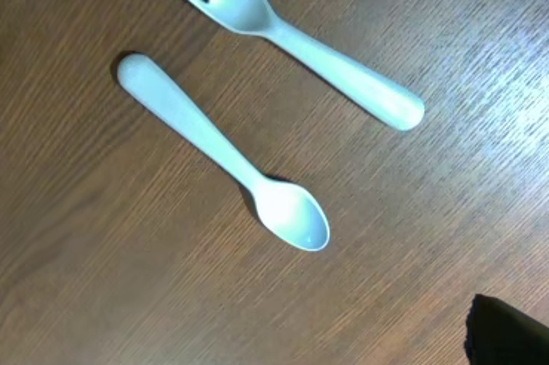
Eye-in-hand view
the fork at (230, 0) vertical offset from gripper line, tool frame (mm; use signs: + is up)	37
the fork offset from the gripper tips along pointing direction (mm)	190
the fork lateral offset from the fingertips (mm; positive means right)	9
